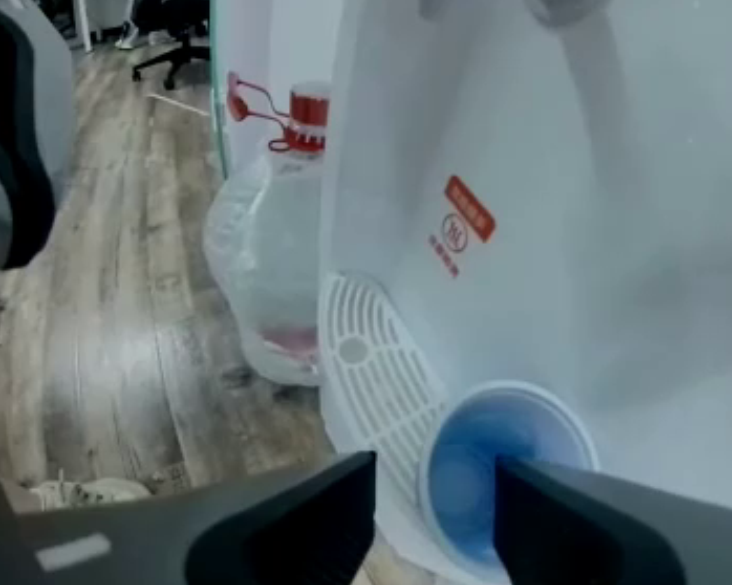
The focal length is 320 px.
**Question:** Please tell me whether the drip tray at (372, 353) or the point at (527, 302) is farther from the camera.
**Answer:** the drip tray at (372, 353)

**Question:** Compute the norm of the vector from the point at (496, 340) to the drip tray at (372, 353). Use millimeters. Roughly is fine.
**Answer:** 90 mm

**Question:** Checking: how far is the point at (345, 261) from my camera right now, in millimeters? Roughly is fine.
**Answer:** 234 mm

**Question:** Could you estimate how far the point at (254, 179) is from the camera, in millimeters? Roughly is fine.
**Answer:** 339 mm

